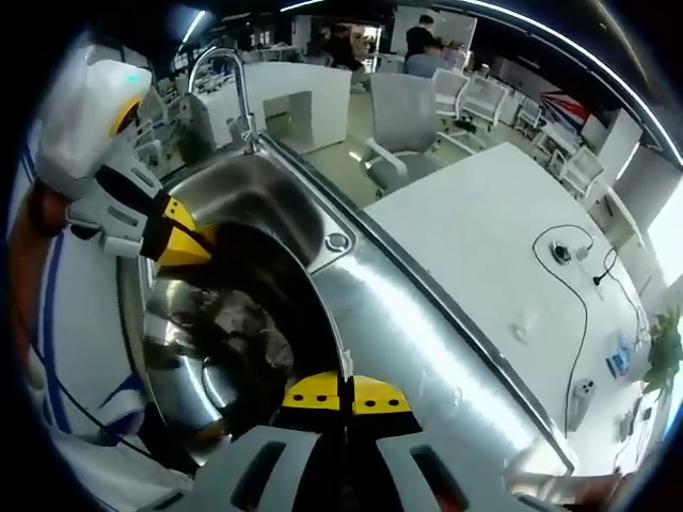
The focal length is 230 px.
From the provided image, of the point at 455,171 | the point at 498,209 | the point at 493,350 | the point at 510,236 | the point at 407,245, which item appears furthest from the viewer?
the point at 455,171

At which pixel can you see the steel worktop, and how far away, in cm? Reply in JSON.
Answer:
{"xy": [427, 341], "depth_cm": 28.0}

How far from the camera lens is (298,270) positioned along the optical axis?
12.0 cm

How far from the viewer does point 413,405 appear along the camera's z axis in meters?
0.233

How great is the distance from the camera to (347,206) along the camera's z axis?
1.276ft

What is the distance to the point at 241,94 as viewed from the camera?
1.191 feet

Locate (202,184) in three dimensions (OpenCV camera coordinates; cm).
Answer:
(-40.3, -21.4, 48.2)

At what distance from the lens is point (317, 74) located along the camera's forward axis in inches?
49.39

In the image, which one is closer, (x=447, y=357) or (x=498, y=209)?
(x=447, y=357)

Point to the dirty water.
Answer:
[229, 331]

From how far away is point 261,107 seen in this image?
1.193 meters

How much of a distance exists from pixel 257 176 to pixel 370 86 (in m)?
0.707

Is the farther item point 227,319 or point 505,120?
point 505,120

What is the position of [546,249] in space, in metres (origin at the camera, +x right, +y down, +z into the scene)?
(0.562, -0.042, 0.473)

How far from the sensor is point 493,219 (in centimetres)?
49.8

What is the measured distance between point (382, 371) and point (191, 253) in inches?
9.58

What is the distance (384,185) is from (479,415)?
100.3cm

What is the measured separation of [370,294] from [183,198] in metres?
0.545

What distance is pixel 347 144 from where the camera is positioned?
1952mm

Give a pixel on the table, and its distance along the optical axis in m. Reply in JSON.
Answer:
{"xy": [479, 235], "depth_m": 0.459}
